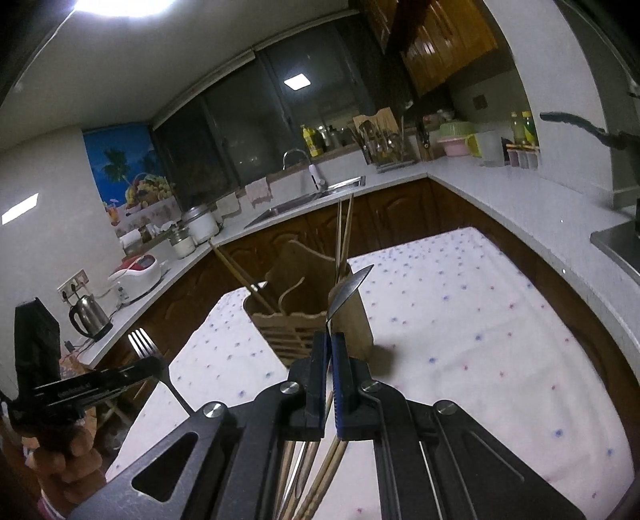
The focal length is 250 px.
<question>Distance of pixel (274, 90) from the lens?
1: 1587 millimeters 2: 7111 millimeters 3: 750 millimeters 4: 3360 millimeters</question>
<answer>1</answer>
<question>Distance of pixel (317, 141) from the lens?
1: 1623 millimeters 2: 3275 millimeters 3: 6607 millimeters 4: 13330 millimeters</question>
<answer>1</answer>
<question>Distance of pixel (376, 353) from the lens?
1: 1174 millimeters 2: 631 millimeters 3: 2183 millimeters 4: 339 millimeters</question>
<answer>4</answer>
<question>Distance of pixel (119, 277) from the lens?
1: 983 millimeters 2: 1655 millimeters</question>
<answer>1</answer>
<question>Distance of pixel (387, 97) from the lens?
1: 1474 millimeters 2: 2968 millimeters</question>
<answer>1</answer>
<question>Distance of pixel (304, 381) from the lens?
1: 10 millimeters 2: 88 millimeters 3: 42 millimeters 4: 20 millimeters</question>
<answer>2</answer>
